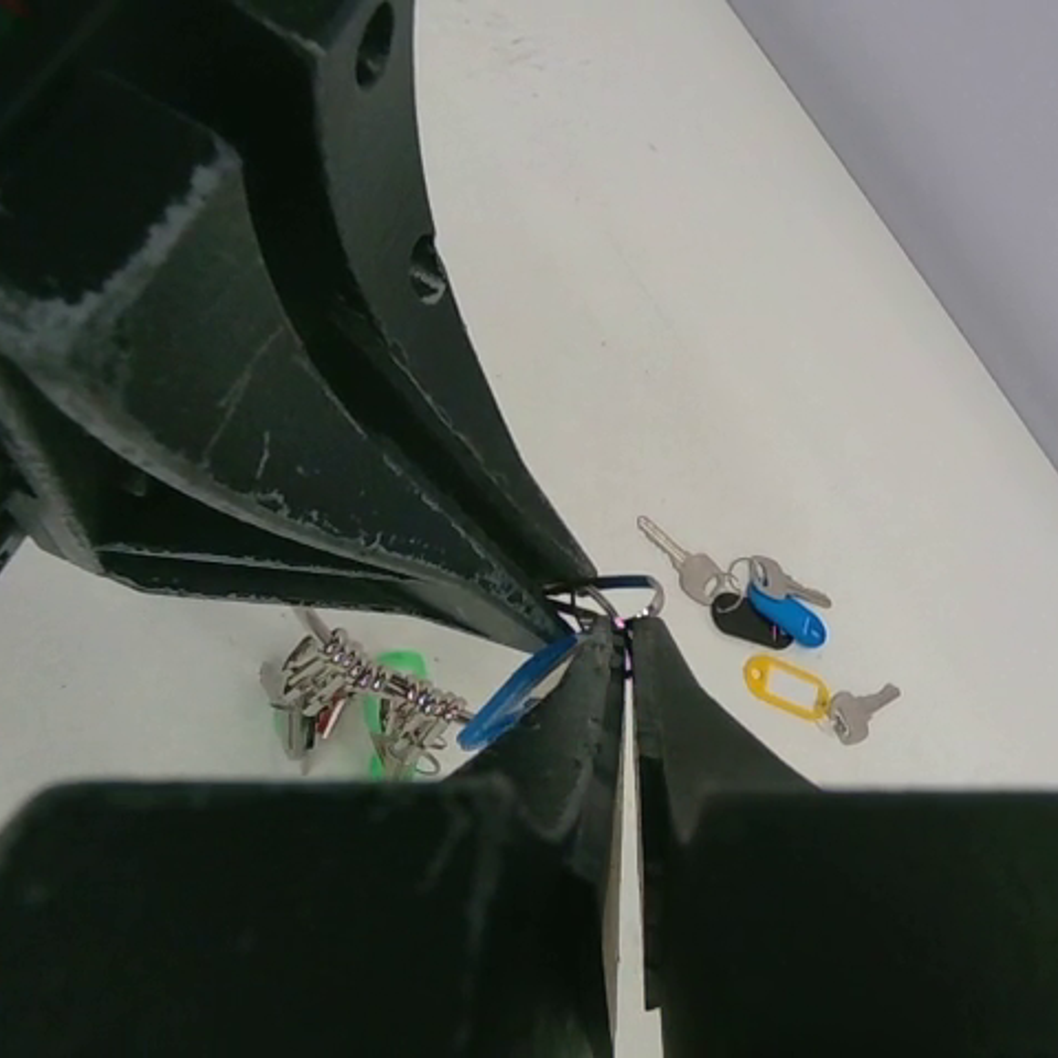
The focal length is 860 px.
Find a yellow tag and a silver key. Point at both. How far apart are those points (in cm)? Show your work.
Yellow tag: pixel (757, 671), depth ~ 41.1 cm
Silver key: pixel (697, 571), depth ~ 41.6 cm
Offset in the image plane ~ 5.5 cm
Depth offset = 41.6 - 41.1 = 0.5 cm
Straight-line distance = sqrt(offset in the image plane**2 + depth offset**2) = sqrt(5.5**2 + 0.5**2) = 5.5 cm
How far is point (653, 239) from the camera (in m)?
0.498
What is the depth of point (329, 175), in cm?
8.2
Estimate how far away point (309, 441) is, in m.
0.095
